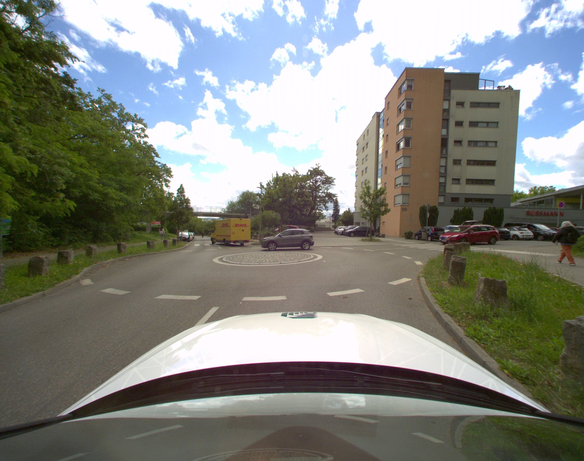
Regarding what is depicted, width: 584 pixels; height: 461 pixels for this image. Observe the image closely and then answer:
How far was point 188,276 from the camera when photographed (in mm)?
7194

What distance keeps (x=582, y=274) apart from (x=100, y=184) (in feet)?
79.1

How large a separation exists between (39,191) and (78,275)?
3.77 meters

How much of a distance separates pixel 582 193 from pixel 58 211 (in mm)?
56684

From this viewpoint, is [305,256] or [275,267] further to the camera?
[305,256]

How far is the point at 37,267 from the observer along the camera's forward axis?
20.3ft

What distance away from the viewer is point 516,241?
2039cm

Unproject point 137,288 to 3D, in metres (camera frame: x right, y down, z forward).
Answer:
(-4.14, 1.53, 5.71)

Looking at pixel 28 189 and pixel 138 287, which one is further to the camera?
pixel 28 189

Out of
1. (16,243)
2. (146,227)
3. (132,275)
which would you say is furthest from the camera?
(146,227)

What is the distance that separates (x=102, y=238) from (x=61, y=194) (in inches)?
451

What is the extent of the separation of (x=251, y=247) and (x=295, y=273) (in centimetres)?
1245

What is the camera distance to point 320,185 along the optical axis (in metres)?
56.8

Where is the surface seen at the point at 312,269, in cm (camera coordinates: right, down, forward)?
(63, 151, 829)

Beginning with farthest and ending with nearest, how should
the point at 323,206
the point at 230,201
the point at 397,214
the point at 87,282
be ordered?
the point at 230,201, the point at 323,206, the point at 397,214, the point at 87,282

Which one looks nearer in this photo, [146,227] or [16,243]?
[16,243]

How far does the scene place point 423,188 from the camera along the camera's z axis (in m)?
31.6

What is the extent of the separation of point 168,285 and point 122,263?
5927 mm

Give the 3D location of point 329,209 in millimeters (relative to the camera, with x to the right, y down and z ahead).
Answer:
(7691, -4534, 50565)

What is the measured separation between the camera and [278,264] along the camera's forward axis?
9484 mm

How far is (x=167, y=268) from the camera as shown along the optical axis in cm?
882

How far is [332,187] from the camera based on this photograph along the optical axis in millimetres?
52525

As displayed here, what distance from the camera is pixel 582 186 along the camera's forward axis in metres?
31.3
